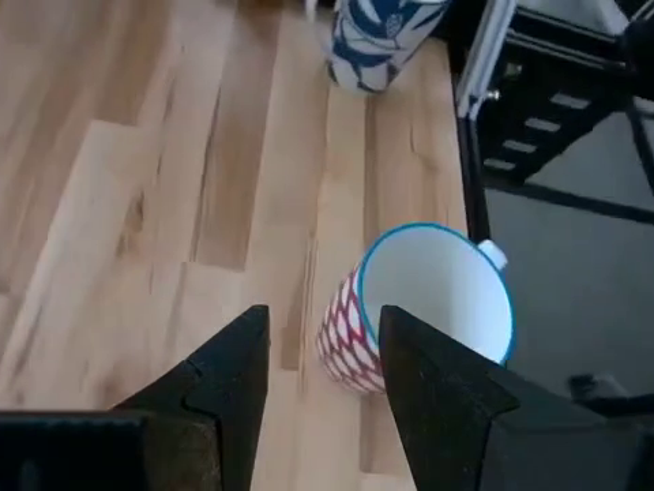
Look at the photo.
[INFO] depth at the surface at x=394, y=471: 28.3 cm.
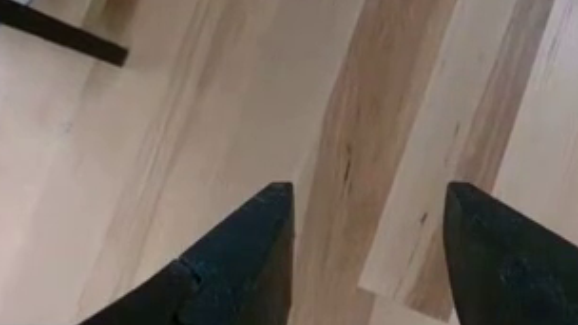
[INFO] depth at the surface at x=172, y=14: 33.5 cm.
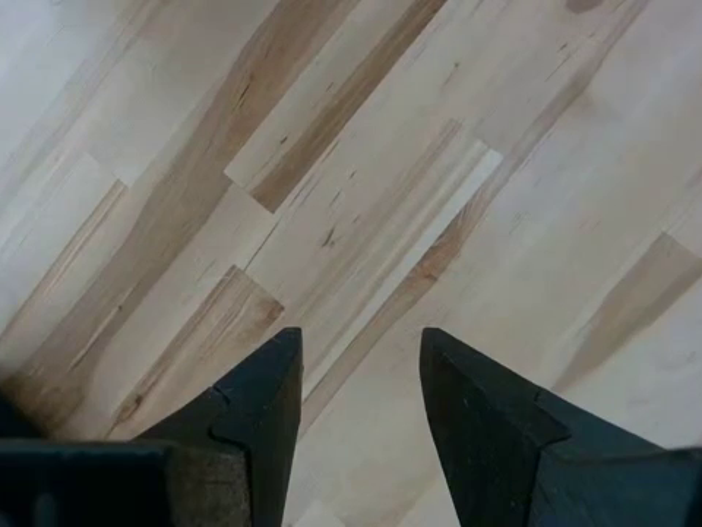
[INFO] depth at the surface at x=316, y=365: 28.6 cm.
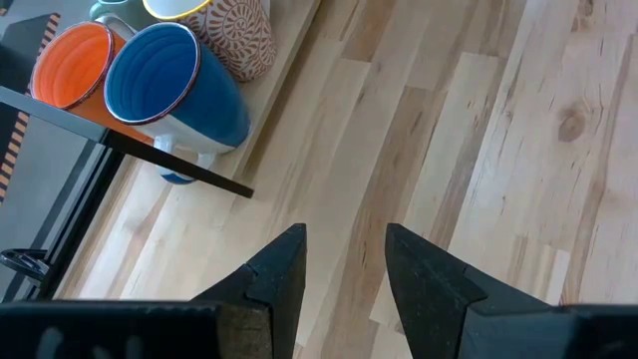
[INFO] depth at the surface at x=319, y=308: 30.0 cm.
